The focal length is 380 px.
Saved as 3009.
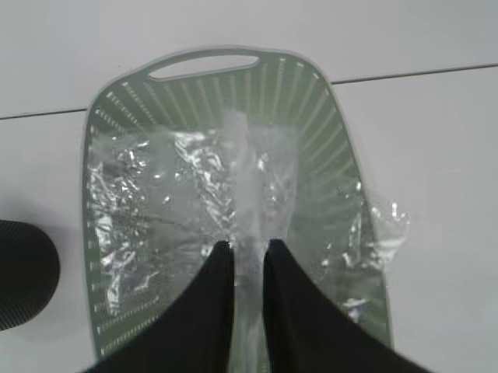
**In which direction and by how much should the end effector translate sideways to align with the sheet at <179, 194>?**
1.8 inches to the left

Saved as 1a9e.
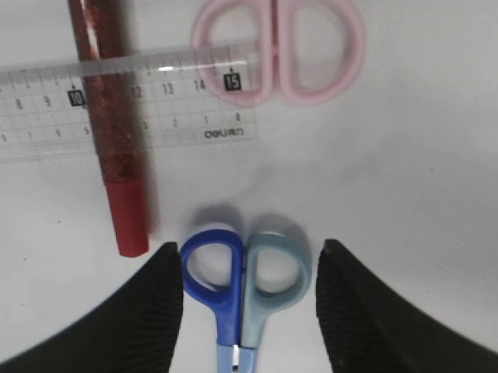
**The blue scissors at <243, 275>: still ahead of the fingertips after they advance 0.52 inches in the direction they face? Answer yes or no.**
yes

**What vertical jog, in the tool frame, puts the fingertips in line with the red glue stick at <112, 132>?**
1.3 inches up

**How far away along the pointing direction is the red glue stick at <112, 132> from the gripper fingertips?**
about 0.8 inches

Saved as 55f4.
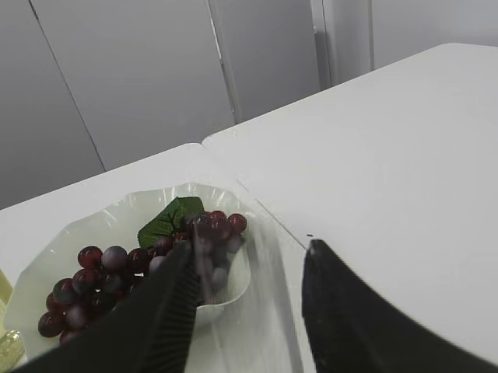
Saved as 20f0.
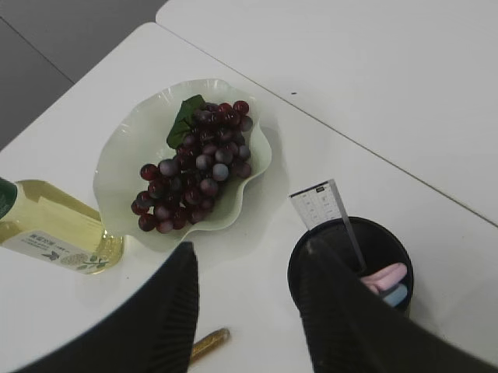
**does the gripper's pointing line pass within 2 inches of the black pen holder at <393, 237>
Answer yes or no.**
no

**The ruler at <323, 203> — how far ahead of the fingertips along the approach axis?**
about 4.9 inches

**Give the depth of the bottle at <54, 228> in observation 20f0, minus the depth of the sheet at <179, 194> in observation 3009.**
4.0 inches

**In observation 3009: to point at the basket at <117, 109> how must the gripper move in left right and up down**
3.1 inches to the left, 0.4 inches up

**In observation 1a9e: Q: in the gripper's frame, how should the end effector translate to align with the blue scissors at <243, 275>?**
0.0 inches to the left, 1.1 inches down

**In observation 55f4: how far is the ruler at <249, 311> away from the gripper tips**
about 8.9 inches

